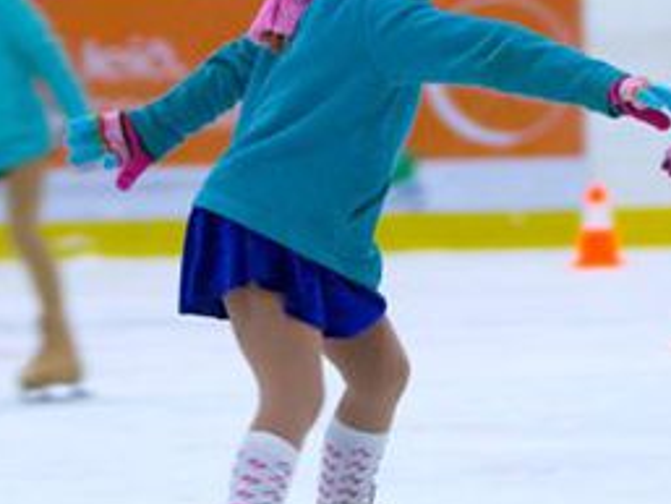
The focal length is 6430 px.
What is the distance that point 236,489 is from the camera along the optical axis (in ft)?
28.6

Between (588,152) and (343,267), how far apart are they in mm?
14325

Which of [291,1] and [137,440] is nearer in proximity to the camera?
[291,1]

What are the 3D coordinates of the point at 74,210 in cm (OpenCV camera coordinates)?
(-94, -15, 2303)

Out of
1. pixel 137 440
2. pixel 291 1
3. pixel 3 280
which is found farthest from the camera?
pixel 3 280

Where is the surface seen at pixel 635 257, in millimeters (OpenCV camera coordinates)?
(1029, 18, 22056)

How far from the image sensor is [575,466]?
41.1 feet

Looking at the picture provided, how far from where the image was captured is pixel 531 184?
75.2 feet

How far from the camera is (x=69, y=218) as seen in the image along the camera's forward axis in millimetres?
23047

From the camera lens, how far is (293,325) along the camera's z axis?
8.72 metres

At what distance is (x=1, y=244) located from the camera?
913 inches

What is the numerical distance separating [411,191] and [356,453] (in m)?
13.9

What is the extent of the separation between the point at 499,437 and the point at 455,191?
31.4 feet

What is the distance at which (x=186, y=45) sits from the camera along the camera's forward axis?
23504 millimetres

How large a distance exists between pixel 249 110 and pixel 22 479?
3733 millimetres

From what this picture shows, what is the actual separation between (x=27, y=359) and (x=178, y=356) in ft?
1.78

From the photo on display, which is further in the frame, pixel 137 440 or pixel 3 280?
pixel 3 280

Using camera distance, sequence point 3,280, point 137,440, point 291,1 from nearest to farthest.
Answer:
point 291,1
point 137,440
point 3,280

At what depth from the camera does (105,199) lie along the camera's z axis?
23.0 metres

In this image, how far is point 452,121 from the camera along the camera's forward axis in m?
23.0

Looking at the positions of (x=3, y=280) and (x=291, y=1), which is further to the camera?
(x=3, y=280)

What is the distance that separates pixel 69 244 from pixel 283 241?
46.8 feet

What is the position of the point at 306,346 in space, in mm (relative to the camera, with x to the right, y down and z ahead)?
(-39, 128, 8731)
